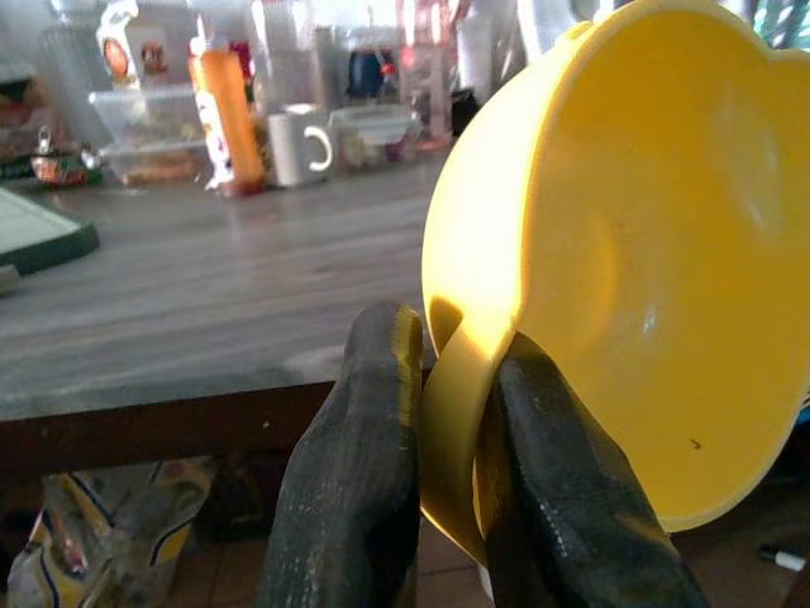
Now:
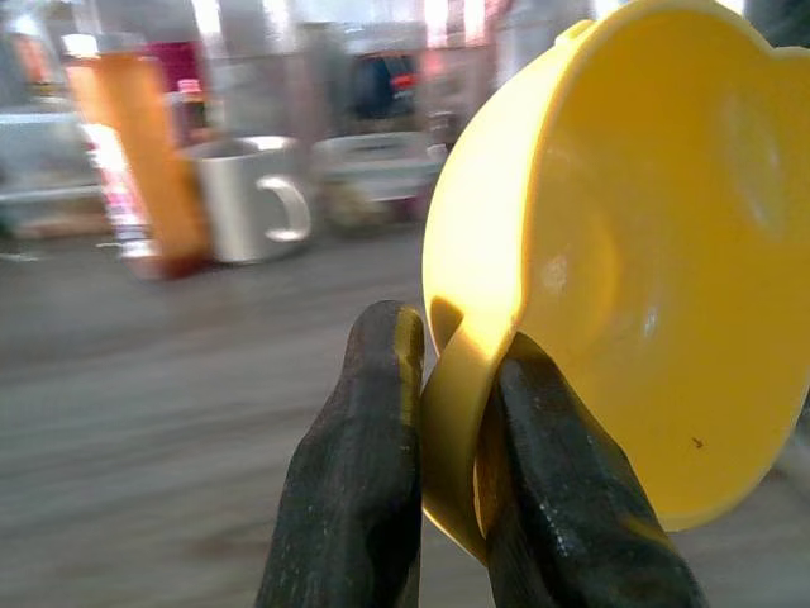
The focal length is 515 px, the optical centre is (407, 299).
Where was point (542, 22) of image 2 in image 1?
[487, 23]
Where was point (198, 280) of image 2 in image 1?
[261, 198]
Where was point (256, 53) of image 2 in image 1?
[287, 49]
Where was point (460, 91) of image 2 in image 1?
[430, 76]
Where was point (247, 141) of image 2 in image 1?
[288, 109]
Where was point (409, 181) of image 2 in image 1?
[397, 134]
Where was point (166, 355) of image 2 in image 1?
[260, 226]
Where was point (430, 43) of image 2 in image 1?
[409, 41]
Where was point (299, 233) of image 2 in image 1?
[326, 166]
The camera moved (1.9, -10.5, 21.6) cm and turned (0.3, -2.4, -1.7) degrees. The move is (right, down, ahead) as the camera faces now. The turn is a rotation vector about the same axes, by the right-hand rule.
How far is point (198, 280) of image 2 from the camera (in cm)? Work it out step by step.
In image 1: (261, 198)
Lens distortion: small
Corrected for the turn = (261, 198) rotated by (-0.3, 2.4, 1.7) degrees = (287, 198)
Shift in x = 287 - 198 = 89 px
Pixels from centre = 287 - 407 = -120 px
Depth = (focal length * move right - pixels from centre * move ahead) / shift = (515 * 1.9 - (-120) * 21.6) / 89 = (978.5 - (-2592)) / 89 = 3570.5 / 89 = 40.1 cm
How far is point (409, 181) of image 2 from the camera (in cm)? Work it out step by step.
In image 1: (397, 134)
Lens distortion: small
Corrected for the turn = (397, 134) rotated by (-0.3, 2.4, 1.7) degrees = (423, 137)
Shift in y = 137 - 181 = -44 px
Pixels from centre = 137 - 299 = -162 px
Depth = (focal length * move down - pixels from centre * move ahead) / shift = (515 * (-10.5) - (-162) * 21.6) / (-44) = (-5407.5 - (-3499.2)) / (-44) = -1908.3 / (-44) = 43.4 cm
